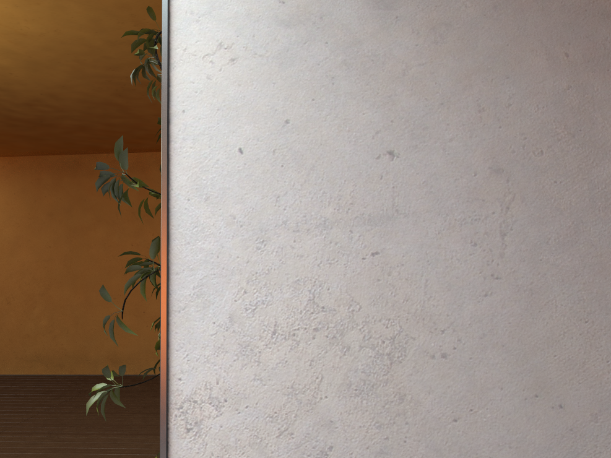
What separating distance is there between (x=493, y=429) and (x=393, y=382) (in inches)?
11.4

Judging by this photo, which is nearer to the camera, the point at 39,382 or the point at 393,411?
the point at 393,411

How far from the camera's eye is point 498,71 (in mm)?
1545

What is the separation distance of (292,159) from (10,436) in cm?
439

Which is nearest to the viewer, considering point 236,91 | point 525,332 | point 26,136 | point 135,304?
point 525,332

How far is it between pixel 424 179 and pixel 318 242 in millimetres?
345

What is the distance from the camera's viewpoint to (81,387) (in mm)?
6545

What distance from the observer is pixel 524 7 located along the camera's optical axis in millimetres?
1551

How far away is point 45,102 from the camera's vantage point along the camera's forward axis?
520 centimetres

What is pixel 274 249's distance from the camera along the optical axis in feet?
5.11

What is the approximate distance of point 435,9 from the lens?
5.15ft

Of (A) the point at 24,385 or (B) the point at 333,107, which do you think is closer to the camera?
(B) the point at 333,107

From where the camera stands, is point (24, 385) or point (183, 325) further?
point (24, 385)

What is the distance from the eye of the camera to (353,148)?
156 centimetres

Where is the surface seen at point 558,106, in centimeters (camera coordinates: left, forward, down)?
(-70, 153, -34)

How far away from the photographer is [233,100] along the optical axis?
1.60 metres

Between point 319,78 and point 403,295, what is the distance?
66 cm

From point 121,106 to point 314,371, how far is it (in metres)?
4.56

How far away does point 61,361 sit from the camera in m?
7.42

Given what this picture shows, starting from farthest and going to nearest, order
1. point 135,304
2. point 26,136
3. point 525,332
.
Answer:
point 135,304
point 26,136
point 525,332

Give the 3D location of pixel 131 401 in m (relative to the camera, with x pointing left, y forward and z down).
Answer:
(1.83, 5.79, 1.82)

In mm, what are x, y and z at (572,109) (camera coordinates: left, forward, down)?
(-741, 1523, -332)

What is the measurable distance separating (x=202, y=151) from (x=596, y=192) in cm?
111
